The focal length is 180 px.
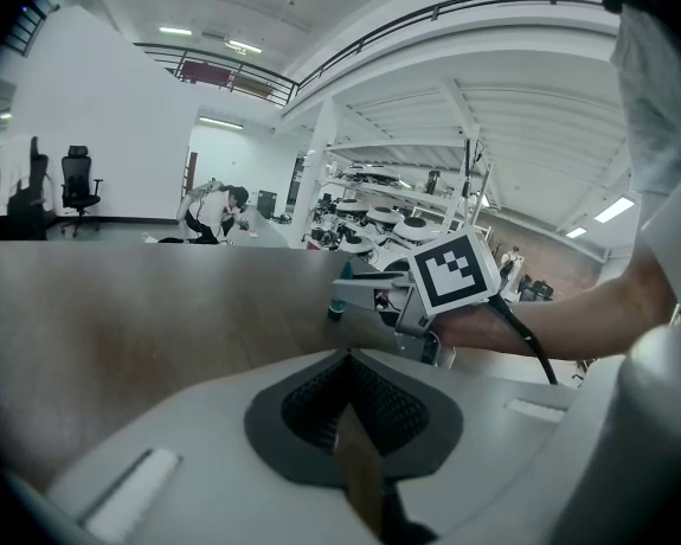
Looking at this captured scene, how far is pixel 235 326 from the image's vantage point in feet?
0.683

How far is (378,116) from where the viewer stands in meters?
2.482

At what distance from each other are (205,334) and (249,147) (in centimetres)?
591.8

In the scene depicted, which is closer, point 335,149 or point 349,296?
point 349,296

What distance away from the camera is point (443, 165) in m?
1.385

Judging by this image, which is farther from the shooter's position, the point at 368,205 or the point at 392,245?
the point at 368,205

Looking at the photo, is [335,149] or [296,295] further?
[335,149]

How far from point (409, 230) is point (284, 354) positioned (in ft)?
4.131

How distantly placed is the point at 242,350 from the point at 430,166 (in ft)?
6.940

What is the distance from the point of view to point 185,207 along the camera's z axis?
1.588m

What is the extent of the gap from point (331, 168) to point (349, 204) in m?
0.846

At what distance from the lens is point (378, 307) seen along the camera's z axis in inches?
8.06

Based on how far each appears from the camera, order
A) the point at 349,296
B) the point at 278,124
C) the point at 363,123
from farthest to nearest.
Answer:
the point at 278,124
the point at 363,123
the point at 349,296

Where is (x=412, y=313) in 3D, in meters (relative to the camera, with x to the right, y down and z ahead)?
(0.071, 0.041, 0.167)

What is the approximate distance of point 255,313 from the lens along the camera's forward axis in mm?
243

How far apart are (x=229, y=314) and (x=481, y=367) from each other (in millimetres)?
409

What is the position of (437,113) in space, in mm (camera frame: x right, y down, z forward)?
(1348, -2237, 1776)

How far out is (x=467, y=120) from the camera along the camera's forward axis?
1465mm

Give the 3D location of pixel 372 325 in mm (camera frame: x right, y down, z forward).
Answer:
(54, 90, 296)

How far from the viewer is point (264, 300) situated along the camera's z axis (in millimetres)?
277

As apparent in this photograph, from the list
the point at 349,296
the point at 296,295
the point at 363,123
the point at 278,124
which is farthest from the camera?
the point at 278,124

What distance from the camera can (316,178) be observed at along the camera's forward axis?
2.312 meters

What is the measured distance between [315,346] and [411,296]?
0.442 feet
